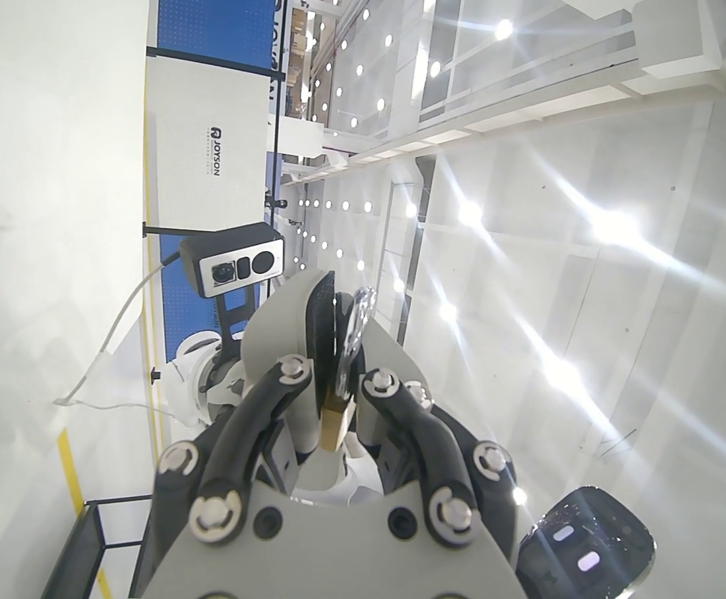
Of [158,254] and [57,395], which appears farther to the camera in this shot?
[158,254]

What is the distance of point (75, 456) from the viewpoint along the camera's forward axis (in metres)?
1.962

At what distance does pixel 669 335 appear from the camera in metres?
3.144

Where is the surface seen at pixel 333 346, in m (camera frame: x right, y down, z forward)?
(-0.011, 0.017, 0.116)

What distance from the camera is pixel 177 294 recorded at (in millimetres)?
3219

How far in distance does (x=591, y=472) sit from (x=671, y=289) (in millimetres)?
2203

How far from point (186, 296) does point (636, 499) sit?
210.30 inches

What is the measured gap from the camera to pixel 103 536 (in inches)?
85.03

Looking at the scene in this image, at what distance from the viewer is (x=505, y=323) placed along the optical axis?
4.319 metres

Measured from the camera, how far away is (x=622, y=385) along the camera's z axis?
134.96 inches

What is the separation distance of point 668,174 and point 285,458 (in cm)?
453.8

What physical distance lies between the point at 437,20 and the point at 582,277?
155.79 inches

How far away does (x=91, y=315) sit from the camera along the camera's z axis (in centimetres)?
38.9

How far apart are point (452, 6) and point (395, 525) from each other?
5.822 meters

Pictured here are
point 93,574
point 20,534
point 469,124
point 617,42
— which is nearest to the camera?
point 20,534

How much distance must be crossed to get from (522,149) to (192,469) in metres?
4.929

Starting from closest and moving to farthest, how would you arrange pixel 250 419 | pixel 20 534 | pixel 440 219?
pixel 250 419
pixel 20 534
pixel 440 219

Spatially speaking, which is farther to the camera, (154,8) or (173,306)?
(173,306)

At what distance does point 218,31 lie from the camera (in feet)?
8.481

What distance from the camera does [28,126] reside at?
221 millimetres

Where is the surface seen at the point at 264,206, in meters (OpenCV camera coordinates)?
(-1.029, -0.970, 3.227)

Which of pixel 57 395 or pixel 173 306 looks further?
pixel 173 306

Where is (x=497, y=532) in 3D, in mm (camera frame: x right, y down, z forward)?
(27, 47, 62)
